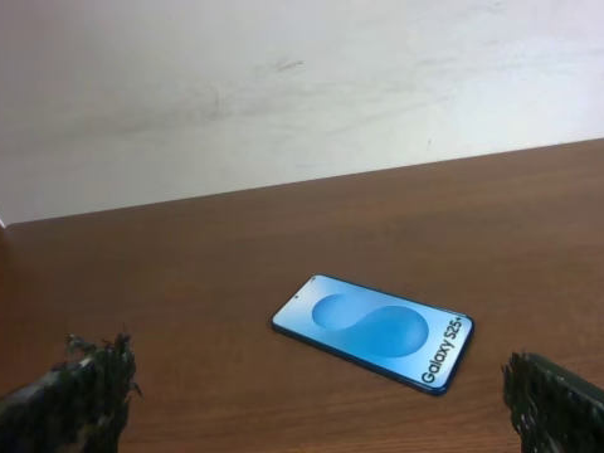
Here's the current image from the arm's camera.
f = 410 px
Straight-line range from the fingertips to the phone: 23.6 cm.
